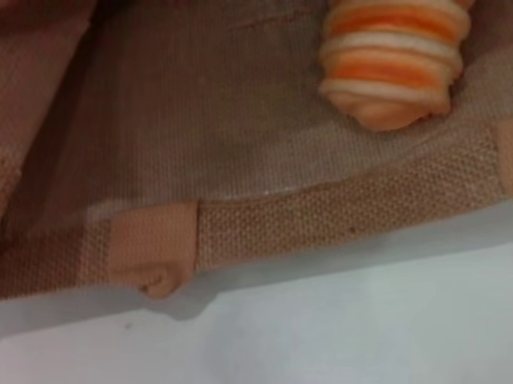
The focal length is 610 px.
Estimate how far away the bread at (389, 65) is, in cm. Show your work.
Real size: about 5.5 cm
Endpoints: (322, 65), (462, 65)
Size in the image = 462 - 322 = 140 px
Distance = focal length * real size / size in the image = 610 * 5.5 / 140 = 24.0 cm
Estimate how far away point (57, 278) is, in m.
0.257
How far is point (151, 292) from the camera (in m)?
0.247
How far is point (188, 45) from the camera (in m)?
0.303
